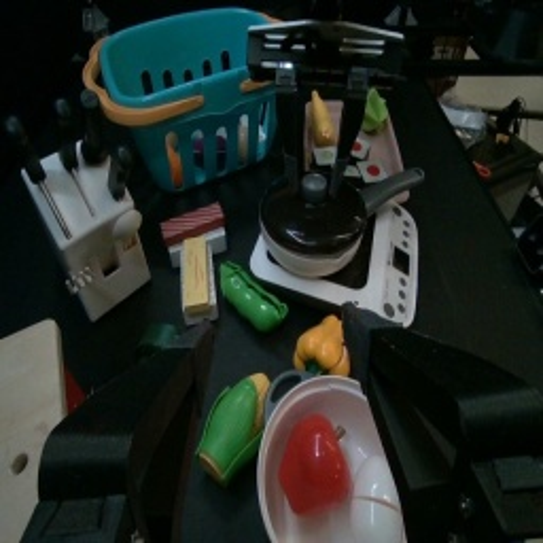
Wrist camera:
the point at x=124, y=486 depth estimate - 7 centimeters
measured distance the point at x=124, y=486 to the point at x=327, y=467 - 21 centimeters
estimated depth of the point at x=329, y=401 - 30 centimeters
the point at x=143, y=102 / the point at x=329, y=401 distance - 34 centimeters
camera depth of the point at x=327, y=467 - 25 centimeters
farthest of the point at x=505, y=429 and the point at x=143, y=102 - The point at x=143, y=102
